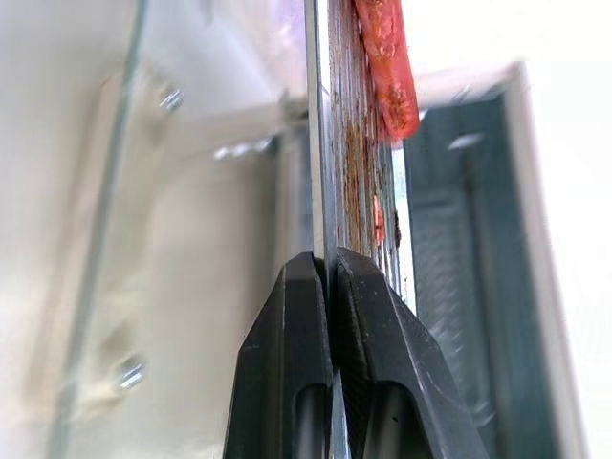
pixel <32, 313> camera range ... 13.7 cm
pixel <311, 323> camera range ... 6.5 cm
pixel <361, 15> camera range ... 15.0 cm
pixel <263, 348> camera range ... 6.3 cm
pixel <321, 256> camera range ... 8.2 cm
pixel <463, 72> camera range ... 24.5 cm
